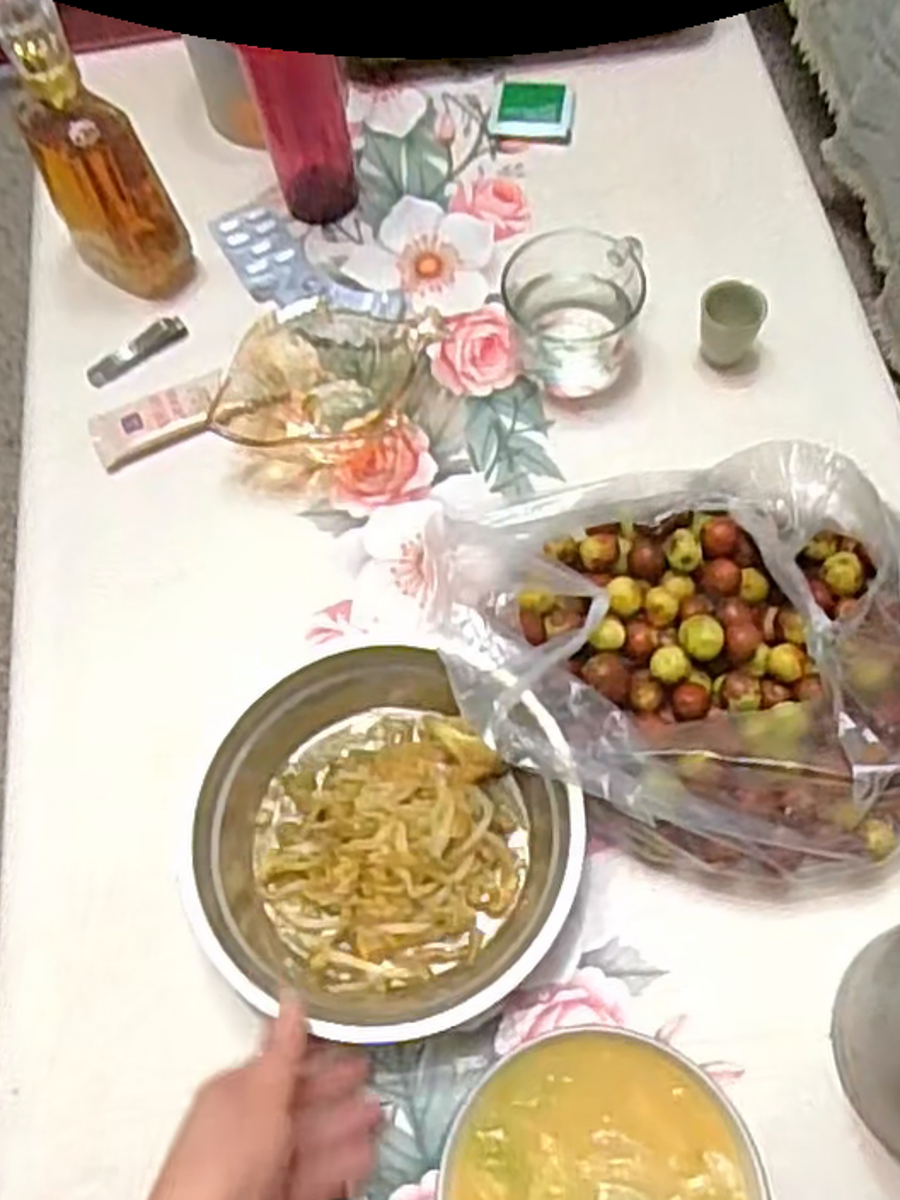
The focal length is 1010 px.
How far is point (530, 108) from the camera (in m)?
0.80
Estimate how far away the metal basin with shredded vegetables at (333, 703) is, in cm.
58.0
